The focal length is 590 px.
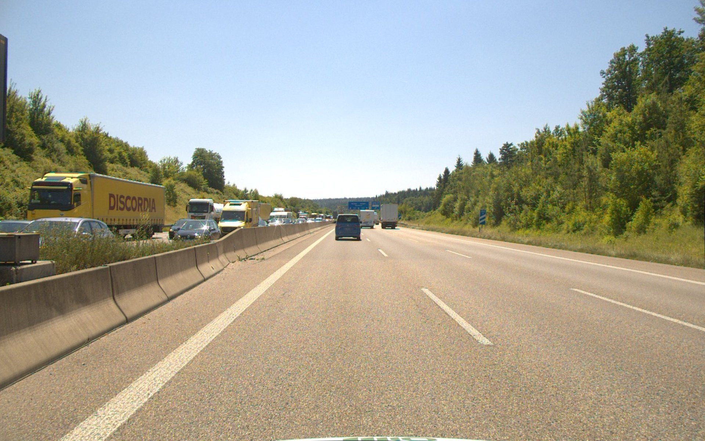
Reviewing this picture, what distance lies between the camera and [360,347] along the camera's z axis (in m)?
7.09

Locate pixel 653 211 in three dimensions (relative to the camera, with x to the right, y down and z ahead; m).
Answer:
(17.64, -0.30, 35.45)

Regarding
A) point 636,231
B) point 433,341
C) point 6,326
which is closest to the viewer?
point 6,326

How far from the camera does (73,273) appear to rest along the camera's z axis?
24.0ft

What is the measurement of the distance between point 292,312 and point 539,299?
4.92m

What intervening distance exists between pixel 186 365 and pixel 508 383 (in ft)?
10.7

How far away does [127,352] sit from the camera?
22.1 feet

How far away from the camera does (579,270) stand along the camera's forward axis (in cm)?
1780

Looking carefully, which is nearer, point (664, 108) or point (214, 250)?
point (214, 250)

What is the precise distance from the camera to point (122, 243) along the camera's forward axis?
9827 mm

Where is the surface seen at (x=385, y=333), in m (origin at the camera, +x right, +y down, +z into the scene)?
(0.37, 1.48, 7.92)

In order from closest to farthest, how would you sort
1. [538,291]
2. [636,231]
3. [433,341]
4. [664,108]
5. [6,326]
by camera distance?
[6,326]
[433,341]
[538,291]
[636,231]
[664,108]

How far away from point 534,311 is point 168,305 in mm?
6300

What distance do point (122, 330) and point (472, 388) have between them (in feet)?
16.3

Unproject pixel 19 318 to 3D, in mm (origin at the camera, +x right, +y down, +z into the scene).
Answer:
(-3368, 955, 5887)

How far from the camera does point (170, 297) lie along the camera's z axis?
1091 centimetres

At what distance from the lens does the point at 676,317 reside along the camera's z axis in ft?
30.9

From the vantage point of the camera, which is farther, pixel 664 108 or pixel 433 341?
pixel 664 108

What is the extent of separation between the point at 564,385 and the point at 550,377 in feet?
1.26

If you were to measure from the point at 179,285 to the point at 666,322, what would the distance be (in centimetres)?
874

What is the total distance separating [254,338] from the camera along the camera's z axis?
7452 millimetres

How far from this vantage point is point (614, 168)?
38.0 meters

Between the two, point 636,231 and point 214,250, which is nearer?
point 214,250
